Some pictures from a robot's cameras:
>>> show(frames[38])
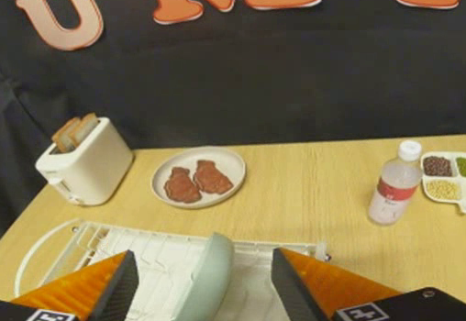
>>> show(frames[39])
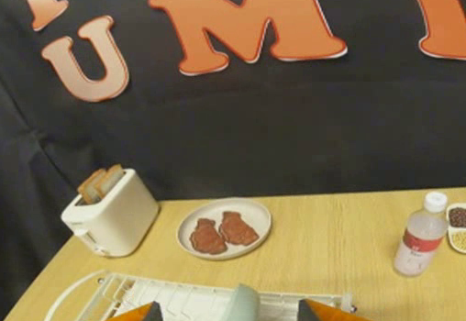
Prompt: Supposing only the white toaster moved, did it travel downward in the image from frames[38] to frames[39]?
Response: yes

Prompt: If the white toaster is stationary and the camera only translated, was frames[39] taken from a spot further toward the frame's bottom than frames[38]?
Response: no

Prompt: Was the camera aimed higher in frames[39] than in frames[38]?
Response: yes

